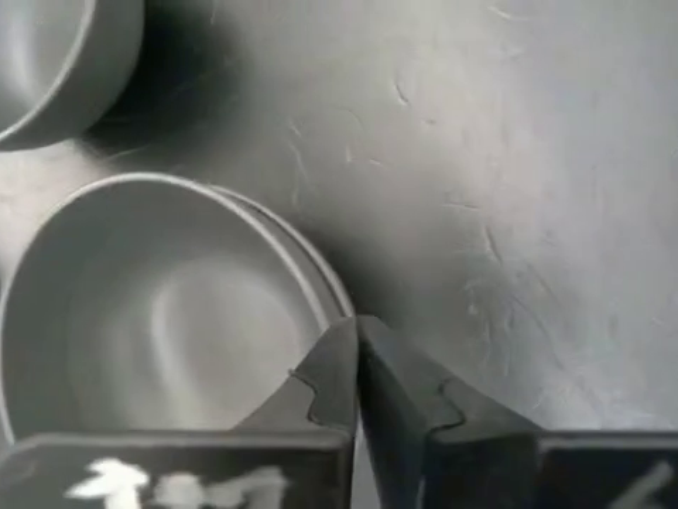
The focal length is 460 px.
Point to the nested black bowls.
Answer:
(310,291)

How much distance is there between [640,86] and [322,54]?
142 millimetres

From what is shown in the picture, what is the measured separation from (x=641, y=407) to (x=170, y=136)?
265 millimetres

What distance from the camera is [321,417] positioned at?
60mm

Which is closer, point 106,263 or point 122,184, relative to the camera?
point 122,184

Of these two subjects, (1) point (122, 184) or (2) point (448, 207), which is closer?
(1) point (122, 184)

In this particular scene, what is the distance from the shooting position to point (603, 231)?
203mm

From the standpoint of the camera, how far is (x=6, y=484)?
1.34 inches

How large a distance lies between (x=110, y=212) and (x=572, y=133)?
195mm

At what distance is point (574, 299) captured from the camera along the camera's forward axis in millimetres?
206

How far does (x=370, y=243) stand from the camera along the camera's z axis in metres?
0.227

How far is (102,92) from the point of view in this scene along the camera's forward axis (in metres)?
0.208

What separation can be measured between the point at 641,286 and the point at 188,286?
0.647 ft

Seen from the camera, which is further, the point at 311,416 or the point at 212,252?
the point at 212,252

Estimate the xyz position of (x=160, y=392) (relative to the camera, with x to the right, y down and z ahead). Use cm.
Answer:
(-8.3, 6.4, 20.6)

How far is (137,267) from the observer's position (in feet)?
0.629

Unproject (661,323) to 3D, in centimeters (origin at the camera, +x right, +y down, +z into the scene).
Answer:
(13.5, 2.9, 19.8)

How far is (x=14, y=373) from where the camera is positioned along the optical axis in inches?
6.72
